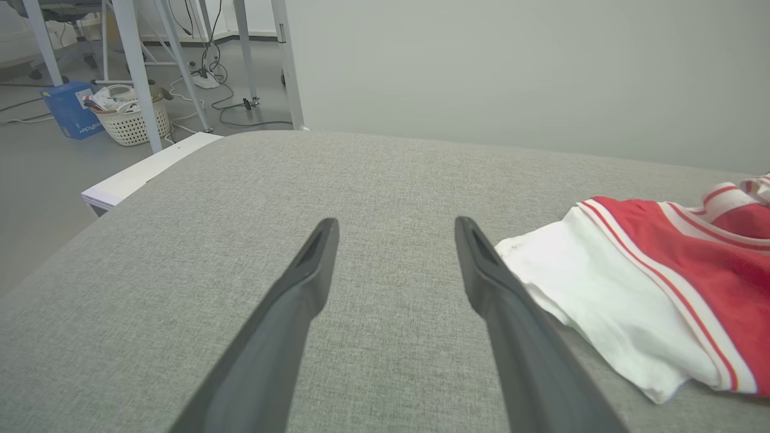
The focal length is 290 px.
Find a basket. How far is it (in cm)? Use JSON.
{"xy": [124, 124], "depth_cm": 104.6}
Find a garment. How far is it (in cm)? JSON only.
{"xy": [645, 271], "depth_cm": 19.3}
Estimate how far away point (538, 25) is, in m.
0.48
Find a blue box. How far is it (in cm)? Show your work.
Pixel: (79, 122)
Edge pixels: (64, 84), (80, 139)
Size in the image = √((80 − 64)² + (139 − 84)²) = 57 px
True size ≈ 21.2 cm
Distance = focal length × true size ÷ size in the image = 290 × 21.2 ÷ 57 = 107.9 cm
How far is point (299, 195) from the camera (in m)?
0.28
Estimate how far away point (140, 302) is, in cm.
19.0
